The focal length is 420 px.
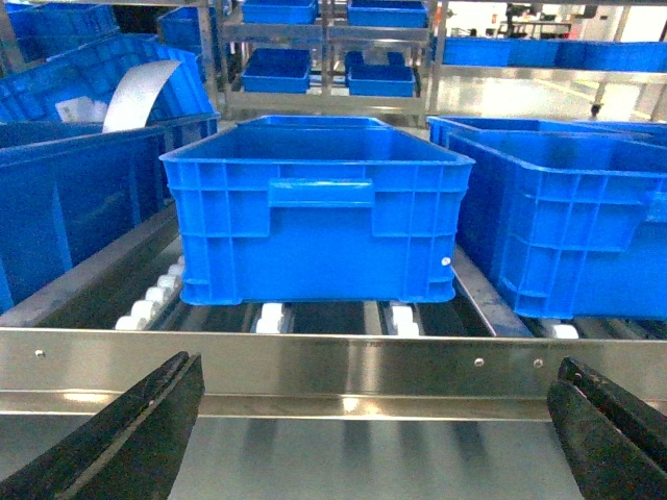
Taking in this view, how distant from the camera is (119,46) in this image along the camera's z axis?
776 mm

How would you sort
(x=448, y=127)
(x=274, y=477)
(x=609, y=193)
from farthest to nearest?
(x=448, y=127) → (x=274, y=477) → (x=609, y=193)

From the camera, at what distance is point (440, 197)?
0.435m

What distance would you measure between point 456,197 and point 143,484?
16.06 inches

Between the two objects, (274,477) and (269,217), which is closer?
(269,217)

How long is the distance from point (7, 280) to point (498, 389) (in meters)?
0.501

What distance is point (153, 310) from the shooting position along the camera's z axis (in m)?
0.474

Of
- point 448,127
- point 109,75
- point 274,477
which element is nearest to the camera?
point 274,477

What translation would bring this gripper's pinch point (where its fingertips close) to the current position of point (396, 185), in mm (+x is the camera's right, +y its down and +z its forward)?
(46, -99, 323)

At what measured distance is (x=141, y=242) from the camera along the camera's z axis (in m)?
0.607

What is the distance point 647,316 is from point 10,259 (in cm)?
68.3

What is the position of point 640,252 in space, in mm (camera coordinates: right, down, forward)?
(308, -10, 431)

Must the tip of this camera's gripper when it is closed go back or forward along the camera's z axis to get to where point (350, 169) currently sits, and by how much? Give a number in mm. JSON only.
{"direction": "forward", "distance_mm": 311}

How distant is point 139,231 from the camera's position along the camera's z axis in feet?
2.150

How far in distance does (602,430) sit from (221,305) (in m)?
0.422

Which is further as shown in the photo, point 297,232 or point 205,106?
point 205,106

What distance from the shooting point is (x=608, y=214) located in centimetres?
41.3

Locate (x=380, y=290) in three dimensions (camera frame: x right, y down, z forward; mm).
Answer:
(43, 32, 476)

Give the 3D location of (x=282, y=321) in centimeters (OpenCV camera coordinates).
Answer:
(-6.6, 6.6, 46.5)

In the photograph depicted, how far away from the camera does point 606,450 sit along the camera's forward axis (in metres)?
0.080

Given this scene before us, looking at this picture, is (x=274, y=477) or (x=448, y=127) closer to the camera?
(x=274, y=477)

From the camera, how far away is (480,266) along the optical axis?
0.554m

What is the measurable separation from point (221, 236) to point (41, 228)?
0.220 metres

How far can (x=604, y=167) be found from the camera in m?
0.791

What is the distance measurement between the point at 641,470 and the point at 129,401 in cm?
9.3

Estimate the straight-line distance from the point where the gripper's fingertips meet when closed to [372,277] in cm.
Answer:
36.9

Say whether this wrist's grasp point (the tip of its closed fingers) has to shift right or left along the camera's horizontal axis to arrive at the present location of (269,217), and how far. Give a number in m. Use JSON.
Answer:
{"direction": "left", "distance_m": 0.082}
